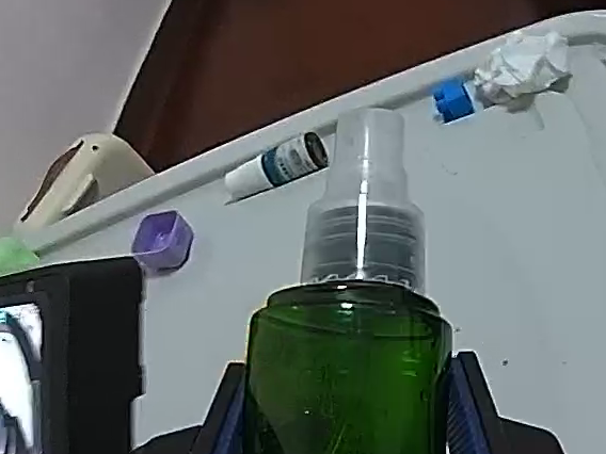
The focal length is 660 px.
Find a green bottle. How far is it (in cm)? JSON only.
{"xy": [349, 349], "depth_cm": 10.6}
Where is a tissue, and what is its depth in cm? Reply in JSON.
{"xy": [527, 65], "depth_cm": 33.9}
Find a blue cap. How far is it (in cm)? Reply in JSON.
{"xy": [450, 99], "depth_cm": 35.8}
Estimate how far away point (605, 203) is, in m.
0.29
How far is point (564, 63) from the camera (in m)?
0.34
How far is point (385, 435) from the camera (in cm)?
10.3
